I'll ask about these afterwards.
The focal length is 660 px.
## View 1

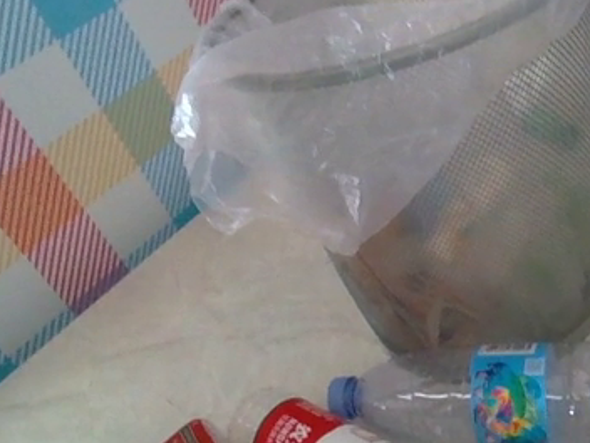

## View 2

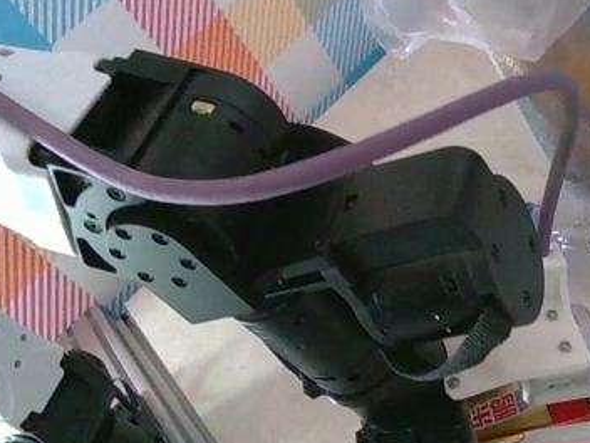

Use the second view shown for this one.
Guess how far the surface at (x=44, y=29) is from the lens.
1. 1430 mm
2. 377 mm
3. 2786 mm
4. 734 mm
4.
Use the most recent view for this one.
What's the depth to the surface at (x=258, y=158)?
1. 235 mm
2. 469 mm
1.
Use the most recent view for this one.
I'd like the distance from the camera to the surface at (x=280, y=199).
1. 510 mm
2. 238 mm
2.
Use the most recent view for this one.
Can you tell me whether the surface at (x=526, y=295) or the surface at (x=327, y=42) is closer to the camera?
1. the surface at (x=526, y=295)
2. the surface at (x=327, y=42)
1.
